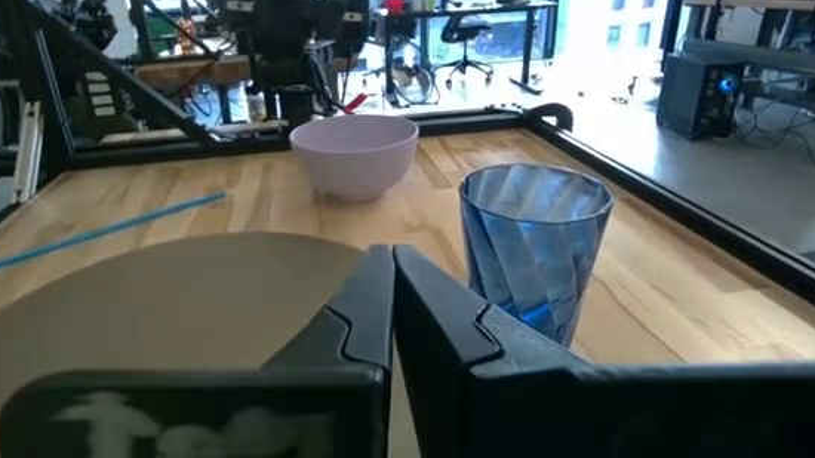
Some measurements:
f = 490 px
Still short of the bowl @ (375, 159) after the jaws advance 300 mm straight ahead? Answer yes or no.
yes

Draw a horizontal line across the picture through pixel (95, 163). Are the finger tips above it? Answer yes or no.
no

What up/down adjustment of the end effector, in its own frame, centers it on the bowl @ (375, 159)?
down: 92 mm

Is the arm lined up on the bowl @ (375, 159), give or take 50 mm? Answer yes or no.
no

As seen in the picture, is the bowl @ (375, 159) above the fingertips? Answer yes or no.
yes

